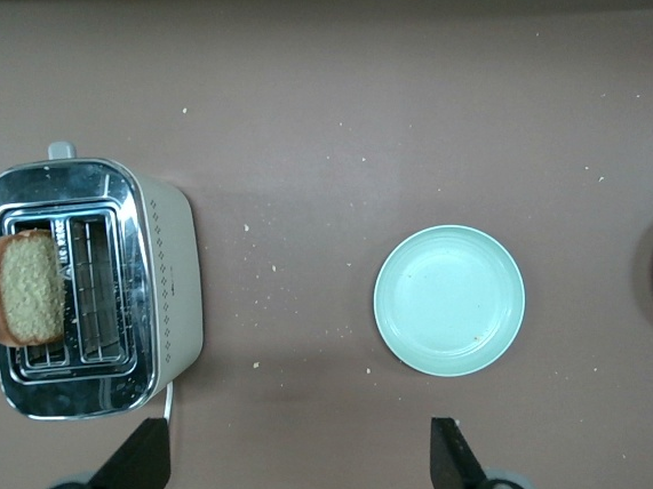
- How far from point x=333, y=7 is point x=101, y=10? Answer in inches.
- Roughly 12.1 inches.
- Find the real distance, not the image one, between point x=480, y=286 and point x=121, y=464. Answer in inches.
- Best guess: 21.1 inches.
- distance camera point x=540, y=46
Answer in inches.
- I'd estimate 23.5 inches.
- Estimate the camera's range to point x=121, y=464. Answer in inches.
- 4.6 inches or so.
- From where this photo was taken, how far away is point x=333, y=7? Answer in inches.
- 23.4 inches.
- Compute the depth of point x=181, y=403 in camera coordinates. Answer in inches.
- Roughly 23.2 inches.
- In the actual world, point x=181, y=403 is how far from point x=204, y=334? Answer in inches.
- Estimated: 3.9 inches.
- What's the camera's distance to point x=204, y=334? Answer in inches.
- 23.3 inches from the camera.
